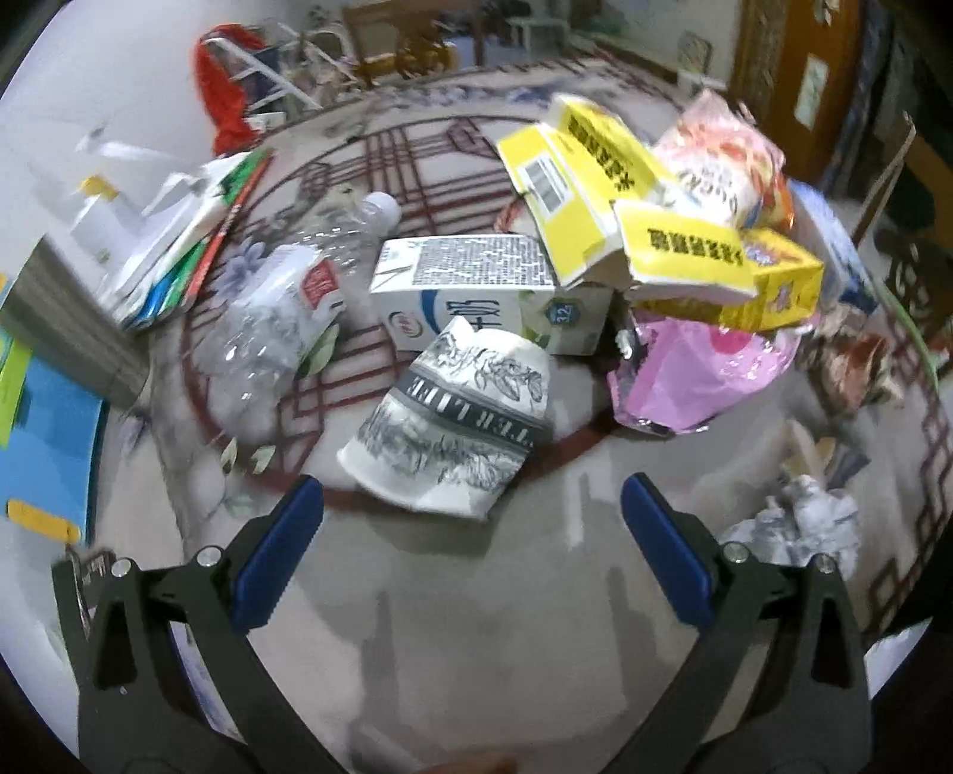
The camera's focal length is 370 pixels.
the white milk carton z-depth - 15.6cm
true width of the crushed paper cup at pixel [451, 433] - 6.5cm
